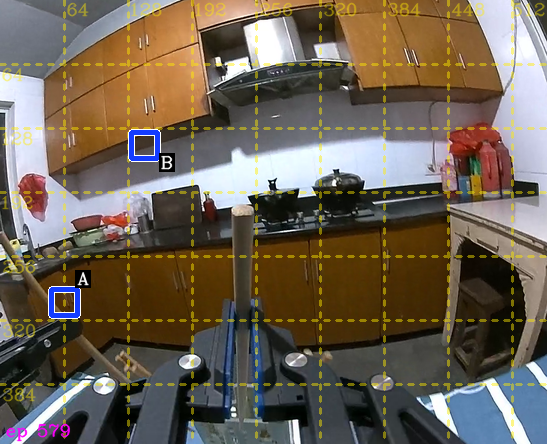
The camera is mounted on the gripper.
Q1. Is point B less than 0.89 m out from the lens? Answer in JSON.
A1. {"result": false}

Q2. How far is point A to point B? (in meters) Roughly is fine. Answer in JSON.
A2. {"result_m": 1.3}

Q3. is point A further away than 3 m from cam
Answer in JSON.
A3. {"result": false}

